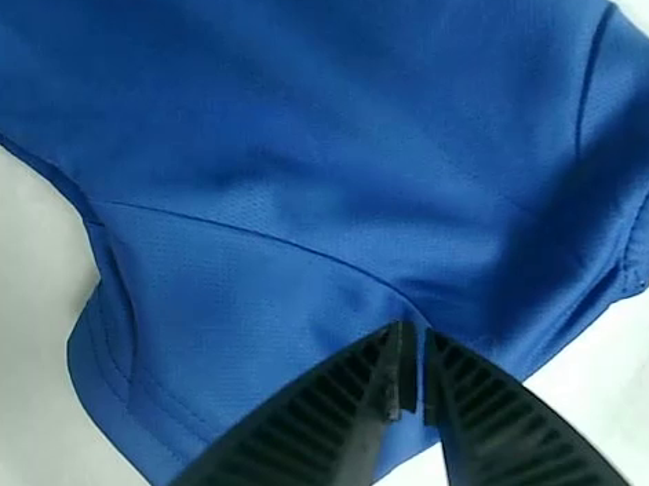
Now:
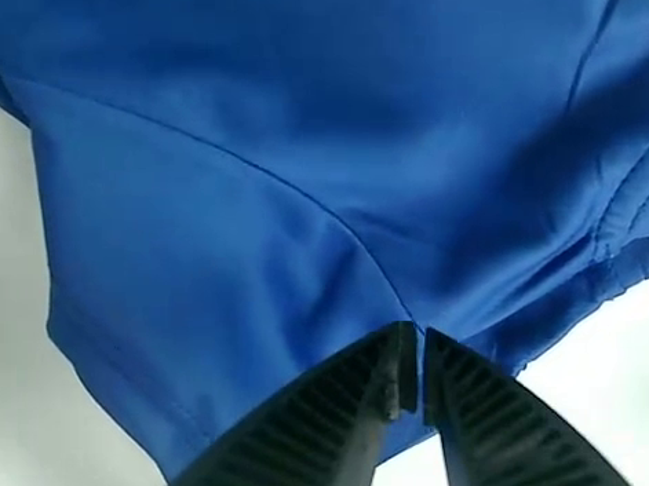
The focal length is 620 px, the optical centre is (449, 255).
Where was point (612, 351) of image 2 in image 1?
[581, 371]
